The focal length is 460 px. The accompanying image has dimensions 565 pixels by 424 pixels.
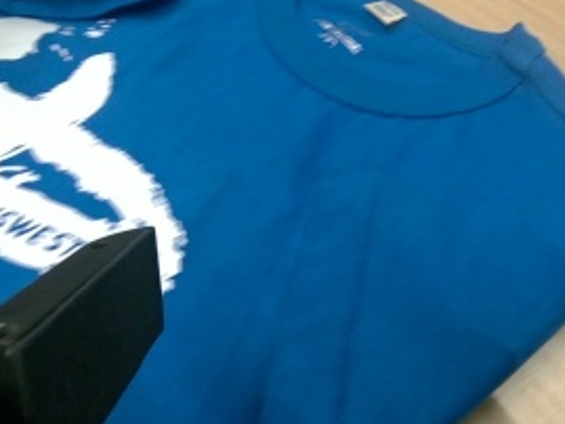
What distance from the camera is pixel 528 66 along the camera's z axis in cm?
17.1

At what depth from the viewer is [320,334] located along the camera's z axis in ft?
0.406

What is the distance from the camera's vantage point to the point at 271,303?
5.11 inches

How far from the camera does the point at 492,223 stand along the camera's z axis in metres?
0.138

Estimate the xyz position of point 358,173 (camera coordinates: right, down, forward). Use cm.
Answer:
(2.6, -1.3, 15.1)

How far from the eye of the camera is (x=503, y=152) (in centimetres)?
15.2

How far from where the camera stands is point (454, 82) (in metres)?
0.171

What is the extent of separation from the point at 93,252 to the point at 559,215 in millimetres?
134

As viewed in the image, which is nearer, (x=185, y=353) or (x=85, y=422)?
(x=85, y=422)

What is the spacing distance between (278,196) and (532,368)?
0.292 ft

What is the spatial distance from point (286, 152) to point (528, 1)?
14.4 centimetres

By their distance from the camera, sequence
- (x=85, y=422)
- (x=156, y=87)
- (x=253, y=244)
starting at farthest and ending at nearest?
1. (x=156, y=87)
2. (x=253, y=244)
3. (x=85, y=422)

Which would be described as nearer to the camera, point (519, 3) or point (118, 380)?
point (118, 380)

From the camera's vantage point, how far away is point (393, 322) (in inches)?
4.86

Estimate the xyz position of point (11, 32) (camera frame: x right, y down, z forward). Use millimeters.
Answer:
(-110, -74, 200)

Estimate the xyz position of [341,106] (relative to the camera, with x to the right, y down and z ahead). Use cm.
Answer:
(2.2, -3.9, 16.8)

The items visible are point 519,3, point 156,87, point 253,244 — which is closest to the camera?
point 253,244

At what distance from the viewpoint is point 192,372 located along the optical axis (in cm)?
12.2

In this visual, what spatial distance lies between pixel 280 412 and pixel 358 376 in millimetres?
21

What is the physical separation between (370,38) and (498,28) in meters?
0.059

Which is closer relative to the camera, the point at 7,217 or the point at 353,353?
the point at 353,353

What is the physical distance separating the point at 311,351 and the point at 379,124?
3.32 inches

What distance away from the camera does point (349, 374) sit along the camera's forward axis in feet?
0.385
